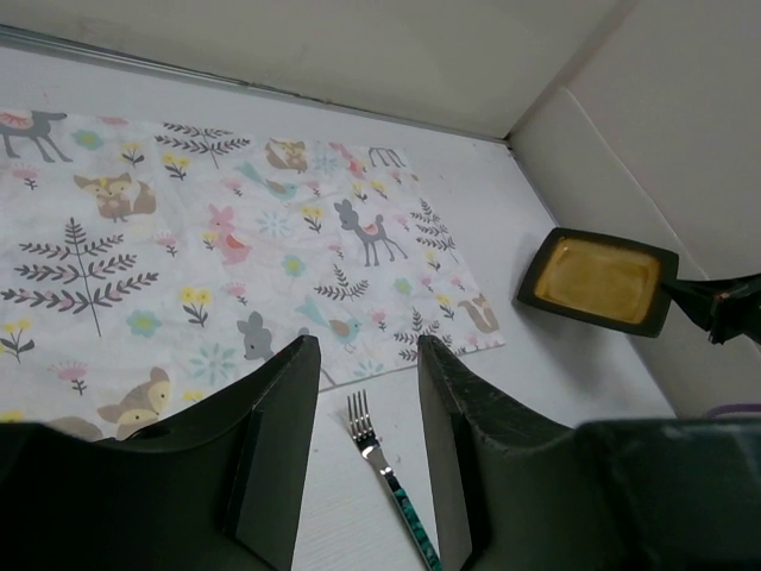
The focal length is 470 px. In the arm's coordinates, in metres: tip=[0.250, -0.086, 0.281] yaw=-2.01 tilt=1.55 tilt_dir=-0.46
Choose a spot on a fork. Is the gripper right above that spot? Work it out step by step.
Fork: pixel (383, 462)
Spot straight below the gripper: (189, 514)
Offset right in the picture ≈ 0.164 m
Offset up in the picture ≈ 0.063 m
Picture right, in the arm's axes = (cos(yaw), sin(yaw)) = (cos(-2.01), sin(-2.01)) = (-0.425, -0.905)
Picture up, in the arm's axes = (-sin(yaw), cos(yaw)) = (0.905, -0.425)
Move = offset right × picture right + offset up × picture up = 0.164 × (-0.425, -0.905) + 0.063 × (0.905, -0.425) = (-0.013, -0.175) m
Target = tip + move = (0.250, -0.086) + (-0.013, -0.175) = (0.237, -0.261) m
Distance to move = √((-0.013)² + (-0.175)²) = 0.175 m
Lined up (within 0.02 m)? 0.175 ≥ 0.02, so no
